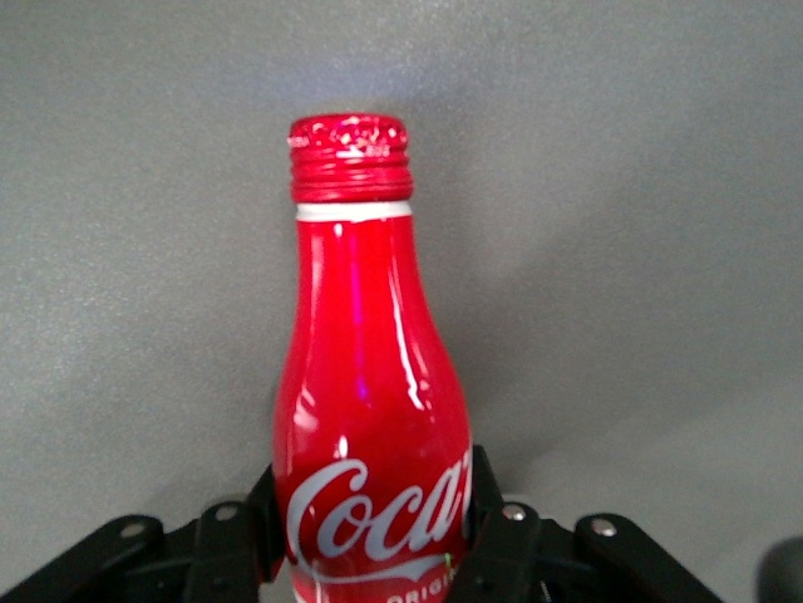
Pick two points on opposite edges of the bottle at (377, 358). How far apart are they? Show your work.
Real span ≈ 3.5 cm
Endpoints: (287, 358), (447, 358)
Span in the image = 447 − 287 = 160 px
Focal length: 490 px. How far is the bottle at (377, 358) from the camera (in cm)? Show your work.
Depth = focal length × real span ÷ span in the image = 490 × 3.5 ÷ 160 = 10.7 cm
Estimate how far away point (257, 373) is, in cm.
14.2
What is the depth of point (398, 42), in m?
0.126
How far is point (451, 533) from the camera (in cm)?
10.8
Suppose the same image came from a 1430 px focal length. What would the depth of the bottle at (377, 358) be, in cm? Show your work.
Depth = focal length × real span ÷ span in the image = 1430 × 3.5 ÷ 160 = 31.3 cm
